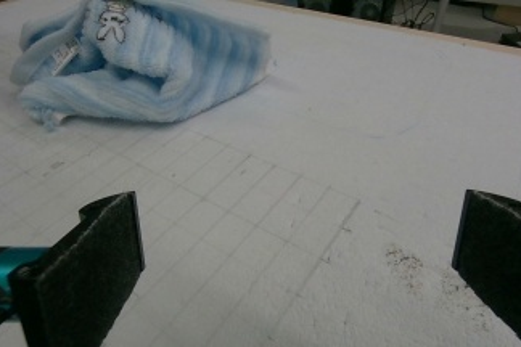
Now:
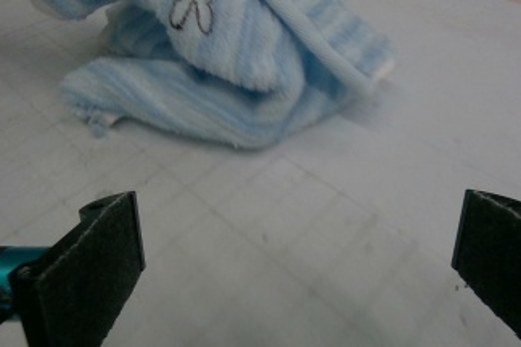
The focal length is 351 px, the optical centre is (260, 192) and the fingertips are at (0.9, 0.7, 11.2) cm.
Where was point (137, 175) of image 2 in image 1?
[82, 151]
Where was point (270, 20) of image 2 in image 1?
[167, 30]
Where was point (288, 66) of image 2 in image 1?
[178, 58]
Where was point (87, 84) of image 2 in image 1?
[39, 91]
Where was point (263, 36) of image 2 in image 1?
[161, 41]
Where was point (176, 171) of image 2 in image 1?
[110, 145]
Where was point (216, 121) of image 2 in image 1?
[134, 102]
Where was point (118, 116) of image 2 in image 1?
[65, 114]
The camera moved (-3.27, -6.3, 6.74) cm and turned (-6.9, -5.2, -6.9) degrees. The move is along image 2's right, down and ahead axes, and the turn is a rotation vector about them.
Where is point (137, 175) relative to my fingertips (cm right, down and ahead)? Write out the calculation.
In image 1: (82, 151)
Lens distortion: small
Corrected for the turn = (82, 151) rotated by (6.9, 5.2, 6.9) degrees = (125, 91)
Parallax in y = 91 - 175 = -84 px
Pixels from centre = 91 - 192 = -101 px
Depth = (focal length * move down - pixels from centre * move ahead) / parallax = (351 * (-6.3) - (-101) * 6.74) / (-84) = (-2211.3 - (-680.74)) / (-84) = -1530.56 / (-84) = 18.2 cm
Right of the camera = (x - centre x) * depth / focal length = (137 - 260) * 18.2 / 351 = -6.4 cm
Down from the camera = (y - centre y) * depth / focal length = (175 - 192) * 18.2 / 351 = -0.9 cm
From the fingertips = (right, down, depth) - fingertips = (-6.4, -0.9, 18.2) - (0.9, 0.7, 11.2) = (-7.3, -1.6, 7.0) cm
If I closed now, would that point be between the fingertips? no
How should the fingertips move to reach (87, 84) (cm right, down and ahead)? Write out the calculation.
In image 1: (39, 91)
Lens distortion: small
Corrected for the turn = (39, 91) rotated by (6.9, 5.2, 6.9) degrees = (88, 26)
Parallax in y = 26 - 84 = -58 px
Pixels from centre = 26 - 192 = -166 px
Depth = (focal length * move down - pixels from centre * move ahead) / parallax = (351 * (-6.3) - (-166) * 6.74) / (-58) = (-2211.3 - (-1118.84)) / (-58) = -1092.46 / (-58) = 18.8 cm
Right of the camera = (x - centre x) * depth / focal length = (87 - 260) * 18.8 / 351 = -9.3 cm
Down from the camera = (y - centre y) * depth / focal length = (84 - 192) * 18.8 / 351 = -5.8 cm
From the fingertips = (right, down, depth) - fingertips = (-9.3, -5.8, 18.8) - (0.9, 0.7, 11.2) = (-10.2, -6.5, 7.6) cm
If I closed now, would that point be between the fingertips? no
